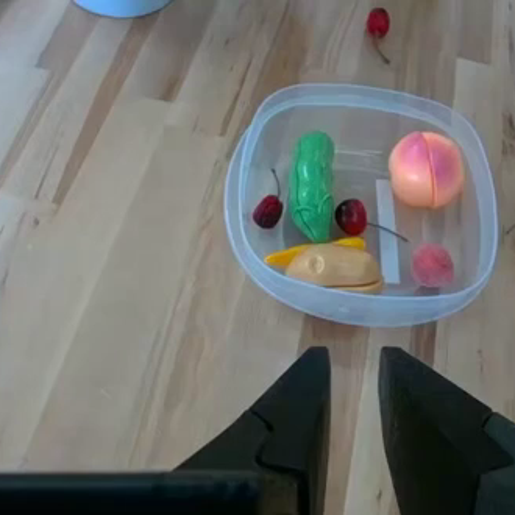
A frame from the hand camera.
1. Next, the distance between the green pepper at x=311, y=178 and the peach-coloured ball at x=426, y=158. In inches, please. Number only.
3.1
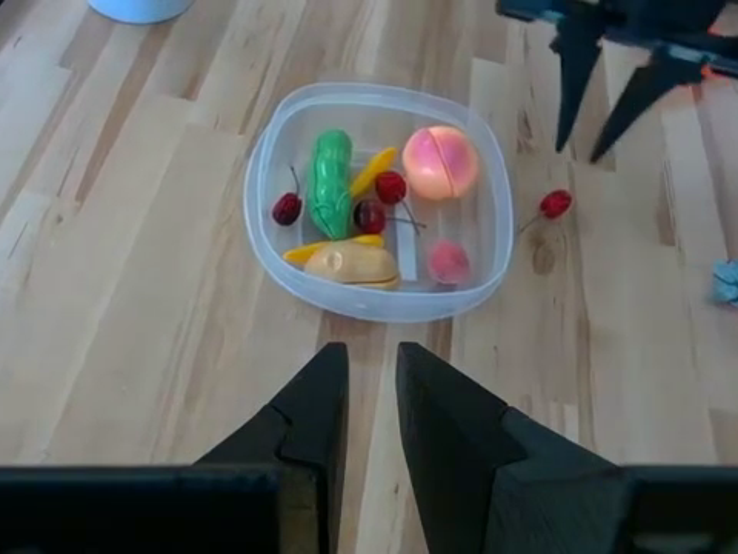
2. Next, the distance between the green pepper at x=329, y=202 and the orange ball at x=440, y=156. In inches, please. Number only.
3.2
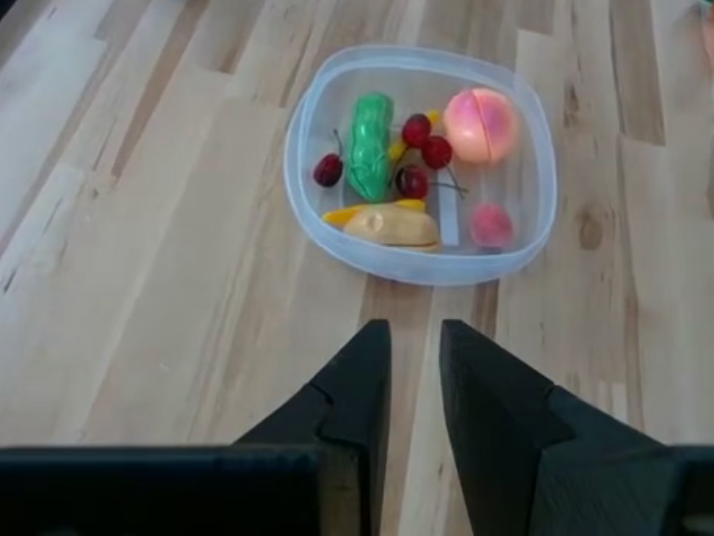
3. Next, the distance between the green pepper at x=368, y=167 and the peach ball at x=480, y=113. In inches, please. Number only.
3.3
